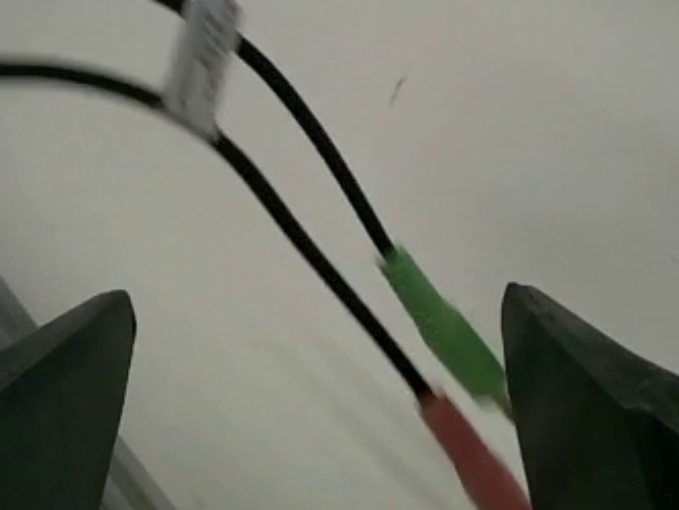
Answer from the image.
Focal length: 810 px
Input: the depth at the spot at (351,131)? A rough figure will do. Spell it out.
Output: Three hundred thirty-three millimetres
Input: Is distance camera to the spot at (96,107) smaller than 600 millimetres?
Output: Yes
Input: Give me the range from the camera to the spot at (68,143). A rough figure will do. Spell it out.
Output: Four hundred twenty-five millimetres
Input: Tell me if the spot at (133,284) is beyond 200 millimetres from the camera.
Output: Yes
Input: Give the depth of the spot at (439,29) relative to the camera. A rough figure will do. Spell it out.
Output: Three hundred twenty-six millimetres
